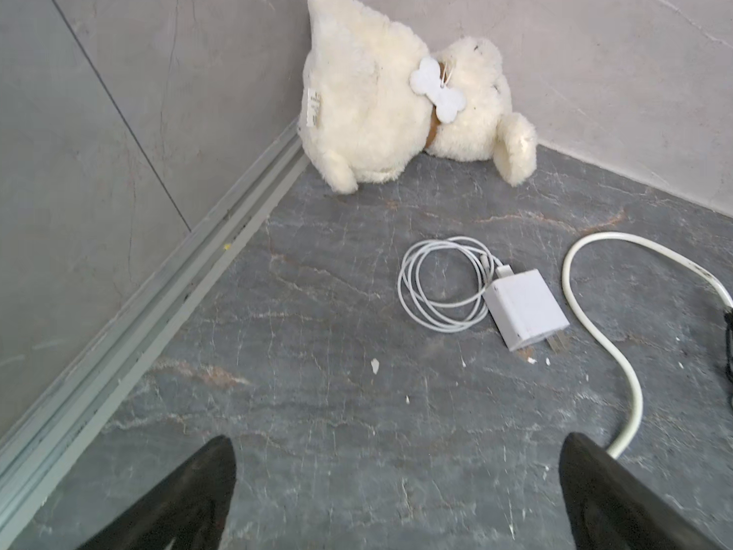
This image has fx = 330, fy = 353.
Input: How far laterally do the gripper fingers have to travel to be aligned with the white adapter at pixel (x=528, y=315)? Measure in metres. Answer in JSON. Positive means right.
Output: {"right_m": 0.106}
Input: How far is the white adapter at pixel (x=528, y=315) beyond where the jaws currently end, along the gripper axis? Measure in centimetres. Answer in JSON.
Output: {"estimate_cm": 15.8}
